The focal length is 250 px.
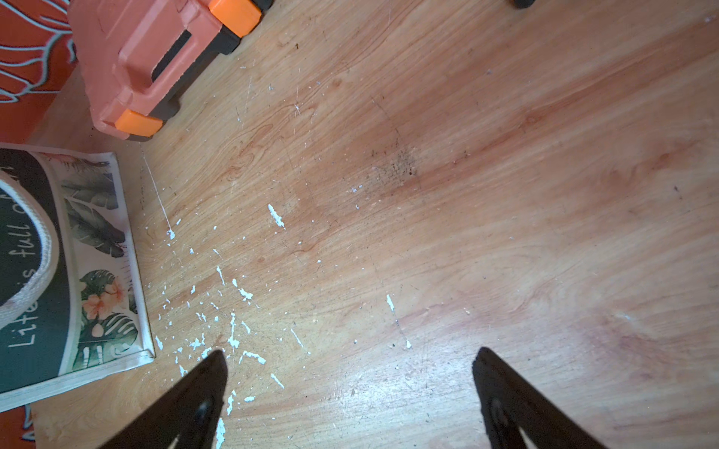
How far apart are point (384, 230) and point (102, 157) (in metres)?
0.458

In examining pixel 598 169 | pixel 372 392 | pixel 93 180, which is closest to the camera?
pixel 598 169

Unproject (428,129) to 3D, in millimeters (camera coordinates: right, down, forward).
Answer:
(61, -67, 201)

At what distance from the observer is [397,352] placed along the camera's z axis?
0.209 m

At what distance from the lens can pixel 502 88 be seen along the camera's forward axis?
0.591 feet

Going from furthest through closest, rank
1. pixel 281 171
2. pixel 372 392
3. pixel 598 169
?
1. pixel 281 171
2. pixel 372 392
3. pixel 598 169

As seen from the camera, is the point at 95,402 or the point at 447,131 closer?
the point at 447,131

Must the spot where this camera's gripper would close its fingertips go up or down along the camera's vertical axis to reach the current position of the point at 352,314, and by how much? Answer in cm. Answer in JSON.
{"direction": "down", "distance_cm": 3.0}

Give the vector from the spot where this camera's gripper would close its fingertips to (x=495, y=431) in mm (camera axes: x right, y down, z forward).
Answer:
(48, 16, -11)

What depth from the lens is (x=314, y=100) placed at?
0.244m

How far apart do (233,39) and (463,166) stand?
10.54 inches

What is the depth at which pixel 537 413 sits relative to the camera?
6.6 cm

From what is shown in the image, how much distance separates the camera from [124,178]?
0.383 m

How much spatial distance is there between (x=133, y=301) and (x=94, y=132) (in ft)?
0.927

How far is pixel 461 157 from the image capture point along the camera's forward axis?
19.1 cm

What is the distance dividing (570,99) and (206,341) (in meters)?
0.408

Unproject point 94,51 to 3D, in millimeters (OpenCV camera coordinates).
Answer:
(-315, -191, 307)

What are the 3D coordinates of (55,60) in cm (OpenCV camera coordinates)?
(-53.7, -26.7, 45.4)

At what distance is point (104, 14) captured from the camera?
0.297 metres

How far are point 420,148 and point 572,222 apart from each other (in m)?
0.112

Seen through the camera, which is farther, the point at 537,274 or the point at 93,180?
the point at 93,180

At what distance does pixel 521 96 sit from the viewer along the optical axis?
0.176m

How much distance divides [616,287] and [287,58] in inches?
12.43

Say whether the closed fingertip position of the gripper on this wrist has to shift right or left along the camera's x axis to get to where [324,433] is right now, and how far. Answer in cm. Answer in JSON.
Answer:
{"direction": "left", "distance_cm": 2.6}

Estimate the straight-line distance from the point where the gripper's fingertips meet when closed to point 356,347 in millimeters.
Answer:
141

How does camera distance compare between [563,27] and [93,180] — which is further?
[93,180]

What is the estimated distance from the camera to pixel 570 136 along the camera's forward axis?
0.540ft
